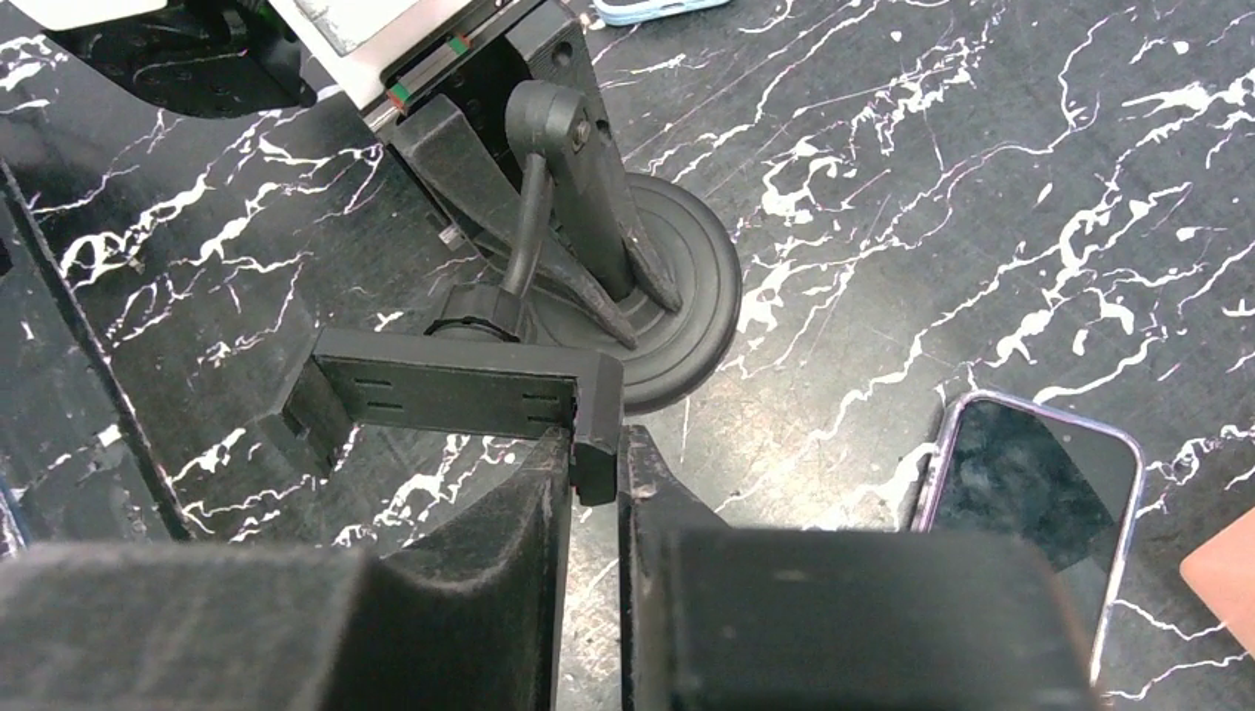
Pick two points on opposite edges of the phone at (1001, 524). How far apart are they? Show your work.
True size ≈ 7.9 cm
Edge pixels: (919, 503), (1125, 558)
Size in the image = √((1125 − 919)² + (558 − 503)²) = 213 px
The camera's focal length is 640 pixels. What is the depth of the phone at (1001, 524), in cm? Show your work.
Distance from the camera = focal length × true size / size in the image = 640 × 7.9 / 213 = 23.7 cm
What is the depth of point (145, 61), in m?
0.245
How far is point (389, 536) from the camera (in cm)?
29.1
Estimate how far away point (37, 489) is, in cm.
31.6
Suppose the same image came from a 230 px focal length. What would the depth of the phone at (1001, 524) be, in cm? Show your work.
Distance from the camera = focal length × true size / size in the image = 230 × 7.9 / 213 = 8.5 cm
